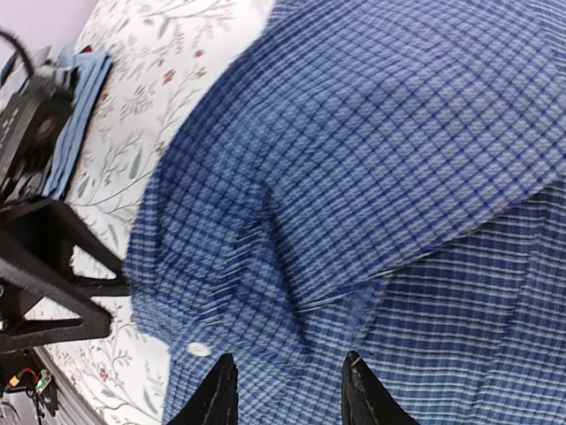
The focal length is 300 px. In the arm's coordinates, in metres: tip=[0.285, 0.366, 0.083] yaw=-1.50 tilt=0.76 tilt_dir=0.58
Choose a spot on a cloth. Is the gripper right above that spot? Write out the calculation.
Cloth: pixel (358, 194)
Spot straight below the gripper: (338, 332)
Offset right in the image ≈ 0.015 m
Offset up in the image ≈ 0.070 m
Image right, in the arm's axes = (cos(yaw), sin(yaw)) = (cos(-1.50), sin(-1.50)) = (0.071, -0.997)
Image up, in the arm's axes = (-sin(yaw), cos(yaw)) = (0.997, 0.071)
Move = offset right * image right + offset up * image up = 0.015 * (0.071, -0.997) + 0.070 * (0.997, 0.071) = (0.071, -0.010) m
Goal = tip + move = (0.285, 0.366) + (0.071, -0.010) = (0.356, 0.356) m
Length of the move = sqrt(0.071^2 + (-0.010)^2) = 0.072 m
Lined up (within 0.02 m)? 0.072 >= 0.02, so no
